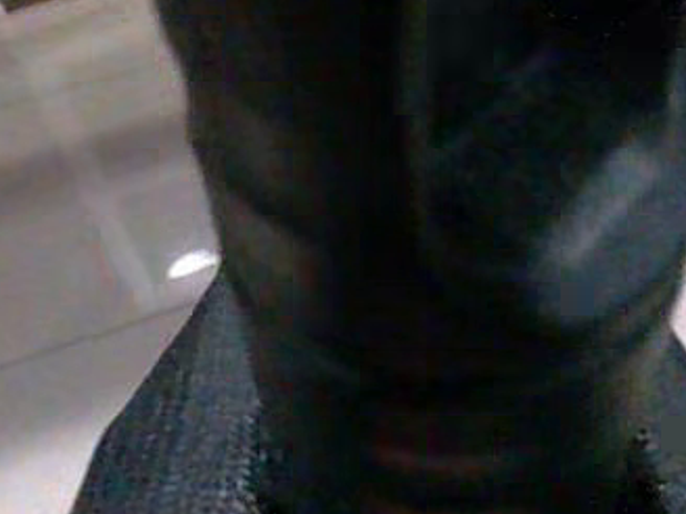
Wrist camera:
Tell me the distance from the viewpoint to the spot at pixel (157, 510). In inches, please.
Roughly 2.4 inches
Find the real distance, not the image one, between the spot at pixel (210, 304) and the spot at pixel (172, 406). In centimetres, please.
Roughly 1.2 centimetres
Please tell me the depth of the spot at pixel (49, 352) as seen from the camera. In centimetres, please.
Roughly 97.7 centimetres
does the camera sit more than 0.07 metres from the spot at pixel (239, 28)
No
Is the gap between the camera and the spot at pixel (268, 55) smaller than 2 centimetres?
No
